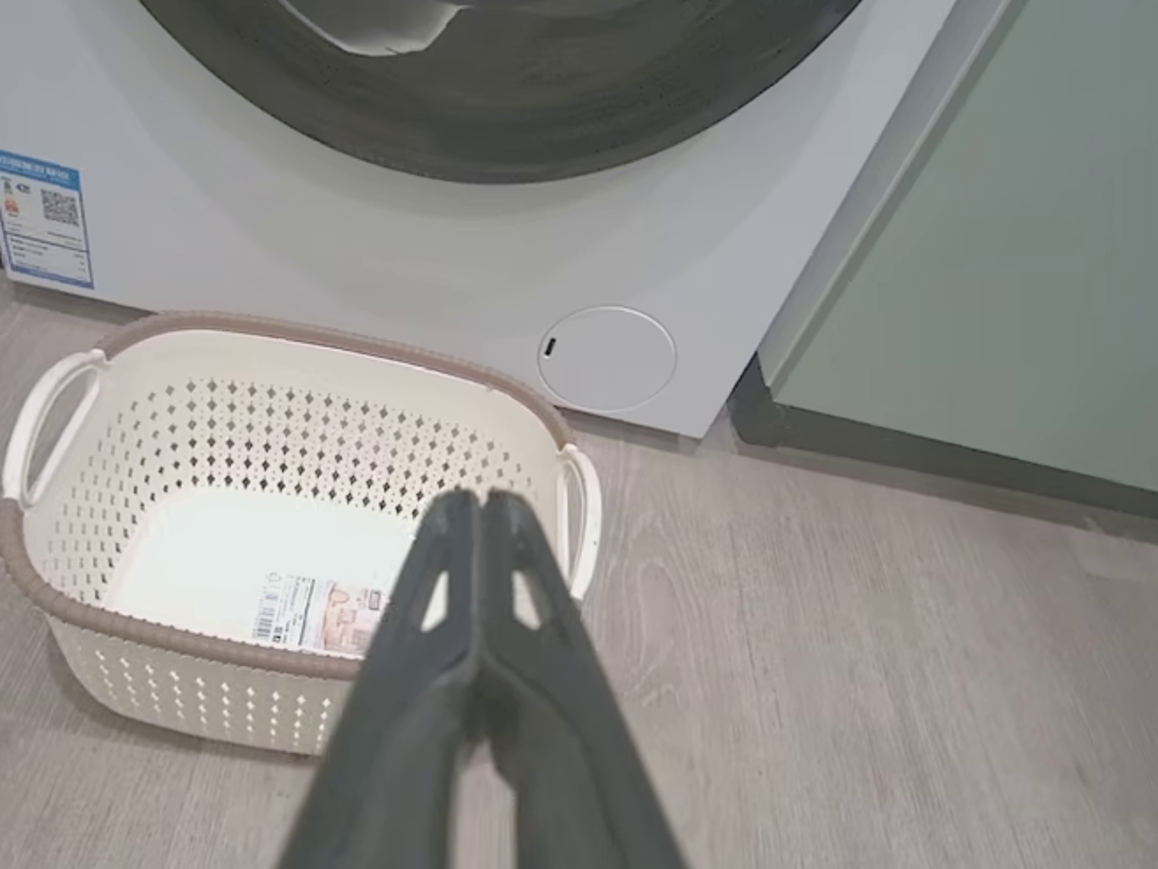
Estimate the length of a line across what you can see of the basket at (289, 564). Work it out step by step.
Real span: about 25.7 cm
Endpoints: (255, 744), (334, 334)
Span in pixels = sqrt((334 - 255)^2 + (744 - 334)^2) = 418 px
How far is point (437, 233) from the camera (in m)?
0.651
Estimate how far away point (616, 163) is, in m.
0.550
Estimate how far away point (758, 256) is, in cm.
63.8
